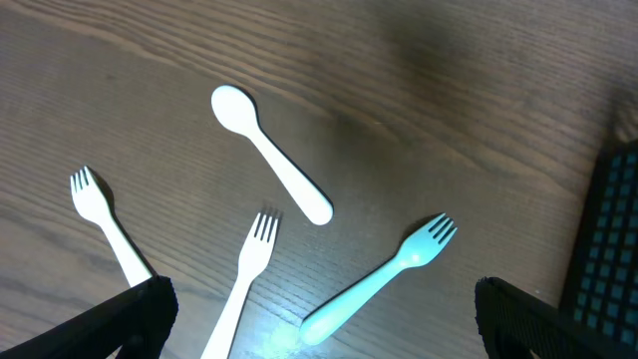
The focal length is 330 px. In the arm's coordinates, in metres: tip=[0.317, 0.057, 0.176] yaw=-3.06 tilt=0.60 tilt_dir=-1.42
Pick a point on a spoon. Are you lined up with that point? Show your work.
Spoon: at (233, 106)
Spot straight below the gripper: (329, 249)
Error right in the picture: about -0.090 m
Error up in the picture: about 0.128 m
Picture right, in the arm's axes = (cos(yaw), sin(yaw)) = (cos(-3.06), sin(-3.06)) = (-0.997, -0.082)
Picture up, in the arm's axes = (-sin(yaw), cos(yaw)) = (0.082, -0.997)
Move = error right * picture right + error up * picture up = -0.090 * (-0.997, -0.082) + 0.128 * (0.082, -0.997) = (0.100, -0.120) m
Goal = tip + move = (0.317, 0.057) + (0.100, -0.120) = (0.417, -0.063) m
Distance to move = sqrt(0.100^2 + (-0.120)^2) = 0.156 m
Lined up (within 0.02 m)? 0.156 >= 0.02, so no
